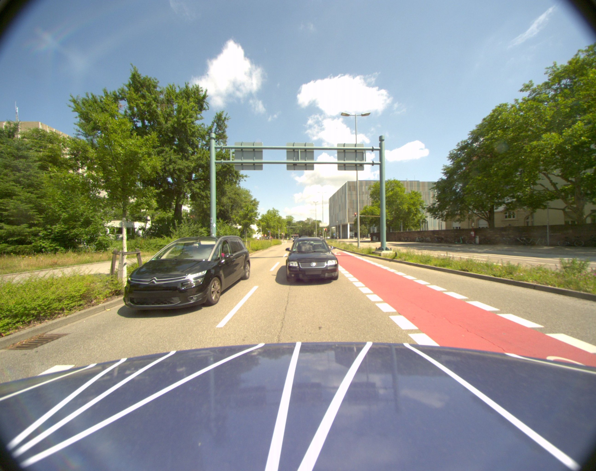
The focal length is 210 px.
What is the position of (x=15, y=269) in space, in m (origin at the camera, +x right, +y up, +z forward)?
(-11.99, -1.36, 8.86)

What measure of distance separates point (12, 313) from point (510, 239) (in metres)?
37.3

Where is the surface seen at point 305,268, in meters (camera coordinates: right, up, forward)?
(0.20, -0.94, 6.38)

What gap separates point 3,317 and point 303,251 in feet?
26.1

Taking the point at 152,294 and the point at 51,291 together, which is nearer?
the point at 152,294

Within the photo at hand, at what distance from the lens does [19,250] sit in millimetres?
11458

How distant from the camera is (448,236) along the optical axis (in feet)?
112

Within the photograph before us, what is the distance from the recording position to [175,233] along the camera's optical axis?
66.4 feet

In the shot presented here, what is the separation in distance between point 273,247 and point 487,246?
26480 millimetres

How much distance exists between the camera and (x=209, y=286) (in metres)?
4.64

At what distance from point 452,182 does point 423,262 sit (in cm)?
2665

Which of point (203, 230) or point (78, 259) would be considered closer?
point (78, 259)

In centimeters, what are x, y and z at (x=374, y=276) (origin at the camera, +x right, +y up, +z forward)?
(288, -147, 799)

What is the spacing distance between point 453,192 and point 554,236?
10.5 m

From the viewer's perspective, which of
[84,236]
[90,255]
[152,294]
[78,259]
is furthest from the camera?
[84,236]

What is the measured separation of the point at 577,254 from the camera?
50.3 ft

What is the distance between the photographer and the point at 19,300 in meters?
3.86

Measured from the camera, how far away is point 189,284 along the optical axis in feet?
14.1

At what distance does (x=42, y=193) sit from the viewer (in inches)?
493

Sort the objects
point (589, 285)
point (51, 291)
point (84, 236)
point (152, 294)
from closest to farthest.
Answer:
point (152, 294) < point (51, 291) < point (589, 285) < point (84, 236)

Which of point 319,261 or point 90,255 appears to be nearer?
point 319,261

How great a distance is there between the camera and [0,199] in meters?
11.4

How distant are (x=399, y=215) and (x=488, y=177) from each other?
84.1 ft
